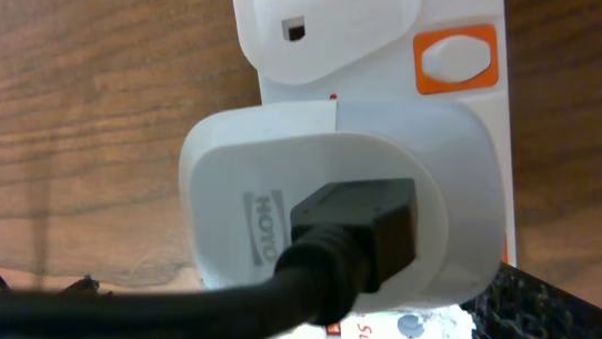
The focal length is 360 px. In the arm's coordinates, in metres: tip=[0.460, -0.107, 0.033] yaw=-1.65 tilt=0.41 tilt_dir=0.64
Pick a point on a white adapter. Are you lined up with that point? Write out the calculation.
White adapter: pixel (266, 152)
Going straight down, the gripper lands at: (301, 245)
Offset right in the image ≈ 0.005 m, ignoring height (the point only appears left of the landing spot because of the viewpoint)
Offset up in the image ≈ 0.041 m
Image right, in the arm's axes = (cos(yaw), sin(yaw)) = (cos(-1.65), sin(-1.65)) = (-0.079, -0.997)
Image up, in the arm's axes = (-sin(yaw), cos(yaw)) = (0.997, -0.079)
Move = offset right × image right + offset up × image up = 0.005 × (-0.079, -0.997) + 0.041 × (0.997, -0.079) = (0.040, -0.008) m
Goal = tip + move = (0.460, -0.107) + (0.040, -0.008) = (0.500, -0.115) m
Length of the move = √(0.040² + (-0.008)²) = 0.041 m
Lined up (within 0.02 m)? 0.041 ≥ 0.02, so no
